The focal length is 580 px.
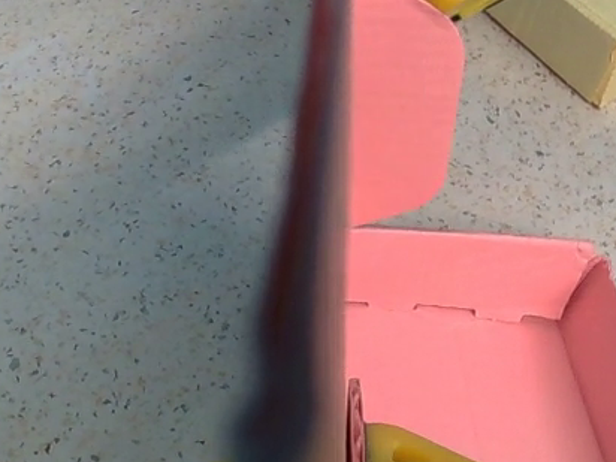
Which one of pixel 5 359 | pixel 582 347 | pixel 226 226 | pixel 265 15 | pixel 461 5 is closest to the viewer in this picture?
pixel 461 5

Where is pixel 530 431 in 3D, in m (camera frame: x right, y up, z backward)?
(0.082, -0.074, -0.207)

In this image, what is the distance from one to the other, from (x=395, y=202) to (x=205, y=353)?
110mm

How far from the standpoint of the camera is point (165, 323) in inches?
9.71

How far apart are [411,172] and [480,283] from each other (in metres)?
0.078

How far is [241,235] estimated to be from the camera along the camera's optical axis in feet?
0.884

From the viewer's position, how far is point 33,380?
0.771 ft

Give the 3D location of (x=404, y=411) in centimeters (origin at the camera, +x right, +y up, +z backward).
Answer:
(3.6, -6.7, -21.1)

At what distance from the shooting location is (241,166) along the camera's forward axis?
291mm

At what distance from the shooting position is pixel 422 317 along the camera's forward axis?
235 millimetres

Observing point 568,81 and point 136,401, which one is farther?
point 568,81

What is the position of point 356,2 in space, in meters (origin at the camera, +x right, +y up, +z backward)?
(0.012, 0.056, -0.144)

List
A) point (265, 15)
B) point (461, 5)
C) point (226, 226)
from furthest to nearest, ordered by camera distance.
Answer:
point (265, 15) → point (226, 226) → point (461, 5)

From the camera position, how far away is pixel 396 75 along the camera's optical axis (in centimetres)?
15.3

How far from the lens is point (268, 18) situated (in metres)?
0.352

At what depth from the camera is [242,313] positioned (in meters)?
0.248

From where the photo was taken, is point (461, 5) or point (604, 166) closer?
point (461, 5)

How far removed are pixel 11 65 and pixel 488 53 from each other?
270 millimetres

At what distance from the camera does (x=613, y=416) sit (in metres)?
0.197

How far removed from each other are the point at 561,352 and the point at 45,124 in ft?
0.892

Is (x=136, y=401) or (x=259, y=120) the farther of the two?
(x=259, y=120)

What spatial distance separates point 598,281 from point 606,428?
0.053 meters
